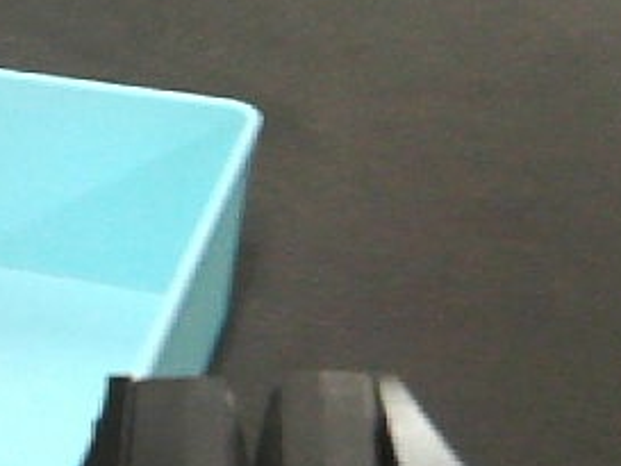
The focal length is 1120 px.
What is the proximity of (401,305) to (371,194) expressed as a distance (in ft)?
0.286

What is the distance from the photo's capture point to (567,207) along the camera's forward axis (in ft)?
1.910

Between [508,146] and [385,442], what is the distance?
0.538 meters

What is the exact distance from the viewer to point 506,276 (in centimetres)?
53.2

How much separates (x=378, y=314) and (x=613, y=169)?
0.191 metres

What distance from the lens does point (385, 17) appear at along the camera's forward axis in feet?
2.433

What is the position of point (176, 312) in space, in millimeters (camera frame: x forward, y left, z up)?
(333, 40, -23)

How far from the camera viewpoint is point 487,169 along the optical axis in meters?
0.605

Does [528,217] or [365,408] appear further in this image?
[528,217]

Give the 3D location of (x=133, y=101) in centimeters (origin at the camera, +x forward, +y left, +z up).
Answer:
(44.6, 7.1, 5.3)

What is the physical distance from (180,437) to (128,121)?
0.361 meters

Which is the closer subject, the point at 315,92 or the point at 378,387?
the point at 378,387

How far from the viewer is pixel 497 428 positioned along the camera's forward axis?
17.82 inches

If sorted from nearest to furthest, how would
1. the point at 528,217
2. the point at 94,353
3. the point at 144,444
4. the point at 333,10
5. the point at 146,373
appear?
the point at 144,444 < the point at 146,373 < the point at 94,353 < the point at 528,217 < the point at 333,10

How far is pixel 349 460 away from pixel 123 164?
1.218 feet

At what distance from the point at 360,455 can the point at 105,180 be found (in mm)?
376

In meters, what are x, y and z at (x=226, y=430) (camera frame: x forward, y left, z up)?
(0.100, 0.007, -0.017)

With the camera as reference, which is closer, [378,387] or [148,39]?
[378,387]

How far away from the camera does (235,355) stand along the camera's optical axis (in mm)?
463

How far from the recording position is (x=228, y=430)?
0.100 metres

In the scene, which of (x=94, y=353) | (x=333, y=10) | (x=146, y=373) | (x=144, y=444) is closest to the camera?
(x=144, y=444)

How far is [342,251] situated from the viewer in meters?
0.531

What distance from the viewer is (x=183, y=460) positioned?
0.316 ft
